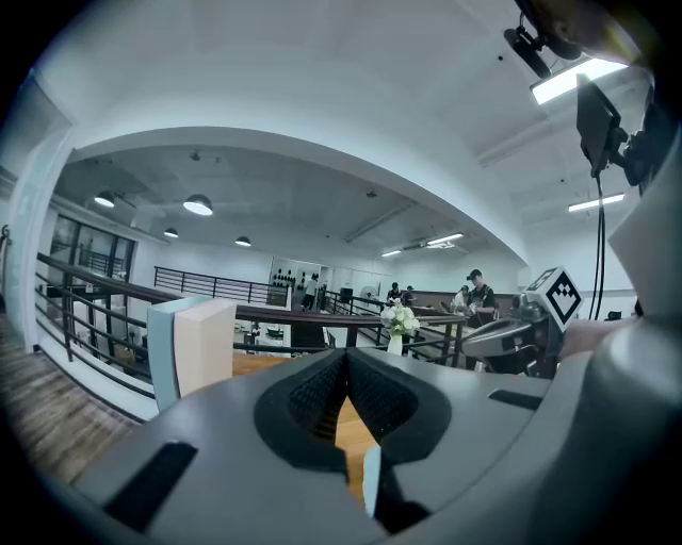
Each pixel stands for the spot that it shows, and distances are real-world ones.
I'd like to know the distance between the spot at pixel (442,232) and the spot at pixel (411,350). Round it. Reply in plain English.
A straight line from the spot at pixel (442,232) to the spot at pixel (411,350) would be 3.8 metres long.
distance camera the spot at pixel (447,356)
Round it. Reply in plain English.
The range from the camera to the spot at pixel (447,356) is 1.4 metres.
Checking: how far is the spot at pixel (262,135) from my camera right now? Round it. Reply in plain English.
The depth of the spot at pixel (262,135) is 0.8 metres.
Where along the depth axis is the spot at pixel (227,264), counting from the camera? Round it. Reply in plain English.
The camera is separated from the spot at pixel (227,264) by 4.7 metres.
So how far is the spot at pixel (243,367) from the spot at pixel (447,356)? Round it. Reply in plain English.
The spot at pixel (243,367) and the spot at pixel (447,356) are 1.8 metres apart.
Looking from the camera, how much further away is the spot at pixel (411,350) than the spot at pixel (369,397)? Round it. Reply in plain English.
The difference in camera distance, the spot at pixel (411,350) minus the spot at pixel (369,397), is 2.1 metres.
How much farther away does the spot at pixel (442,232) sit than the spot at pixel (243,367)? Round it. Reply in plain English.
Along the optical axis, the spot at pixel (442,232) is offset behind the spot at pixel (243,367) by 3.8 metres.
